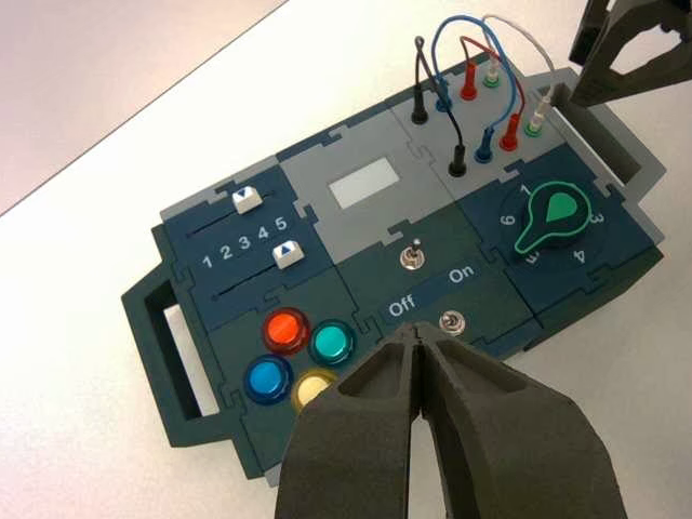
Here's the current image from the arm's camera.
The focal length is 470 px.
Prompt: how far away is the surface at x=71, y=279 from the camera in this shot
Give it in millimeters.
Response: The surface at x=71, y=279 sits 461 mm from the camera.

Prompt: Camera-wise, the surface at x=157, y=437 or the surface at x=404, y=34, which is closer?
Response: In this photo, of the surface at x=157, y=437 and the surface at x=404, y=34, the one closer to the camera is the surface at x=157, y=437.

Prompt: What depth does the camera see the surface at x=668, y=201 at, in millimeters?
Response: The distance from the camera to the surface at x=668, y=201 comes out to 401 mm.

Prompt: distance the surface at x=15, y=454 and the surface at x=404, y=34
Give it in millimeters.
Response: The surface at x=15, y=454 and the surface at x=404, y=34 sit about 546 mm from each other.

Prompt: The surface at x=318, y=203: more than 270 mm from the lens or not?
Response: Yes

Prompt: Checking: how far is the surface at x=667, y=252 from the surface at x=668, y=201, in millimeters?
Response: The actual distance between the surface at x=667, y=252 and the surface at x=668, y=201 is close to 51 mm.

